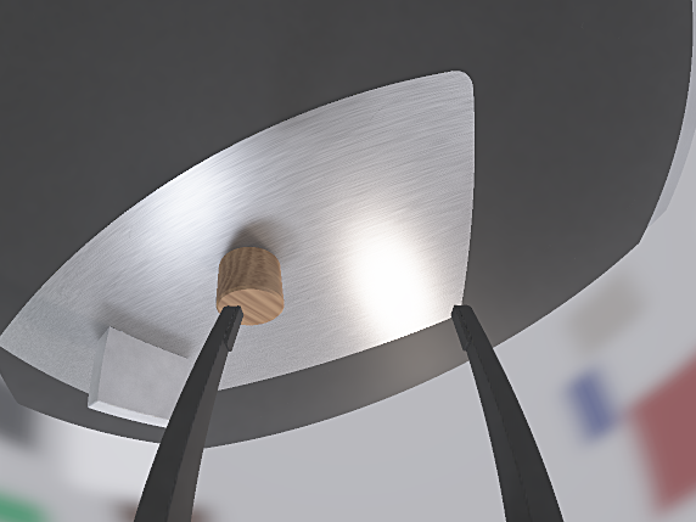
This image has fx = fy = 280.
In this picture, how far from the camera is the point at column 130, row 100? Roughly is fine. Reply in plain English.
About 82 millimeters from the camera.

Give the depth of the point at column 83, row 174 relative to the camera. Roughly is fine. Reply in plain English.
It's about 95 millimeters away.

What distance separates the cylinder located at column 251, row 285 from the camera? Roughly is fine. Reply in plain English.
The cylinder located at column 251, row 285 sits about 144 millimeters away.

